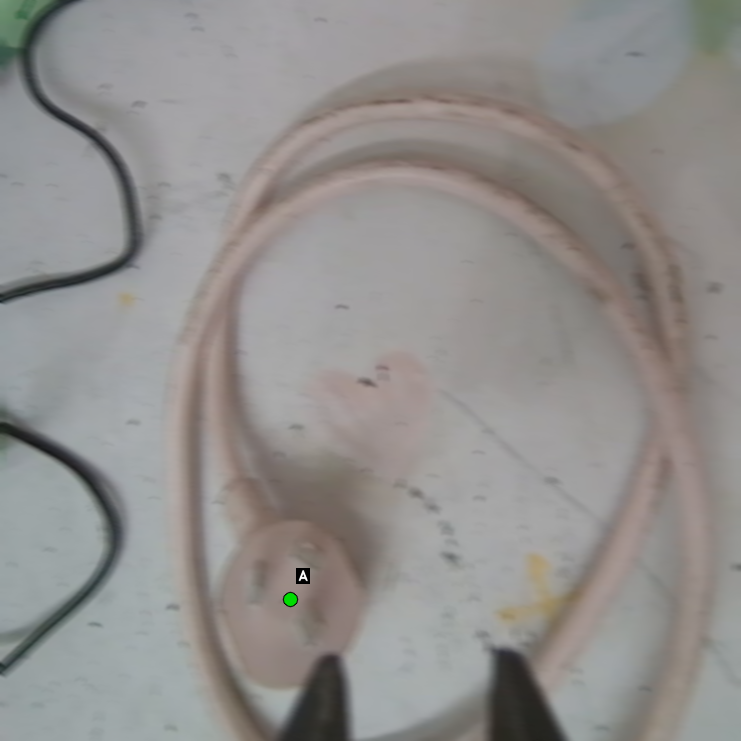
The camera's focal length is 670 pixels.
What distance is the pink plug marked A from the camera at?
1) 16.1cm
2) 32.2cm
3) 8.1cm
1)
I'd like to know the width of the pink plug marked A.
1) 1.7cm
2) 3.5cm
2)
